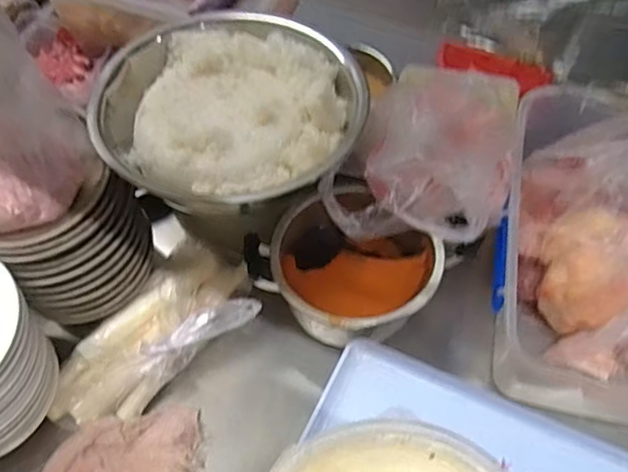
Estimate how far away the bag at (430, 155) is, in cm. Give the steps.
Opposite edges: (319, 183), (510, 182)
Physical size ≈ 22.5 cm
Size in pixels = √((510 - 319)² + (183 - 182)²) = 191 px
Focal length ≈ 580 px
Depth = focal length × physical size / size in pixels = 580 × 22.5 / 191 = 68.3 cm
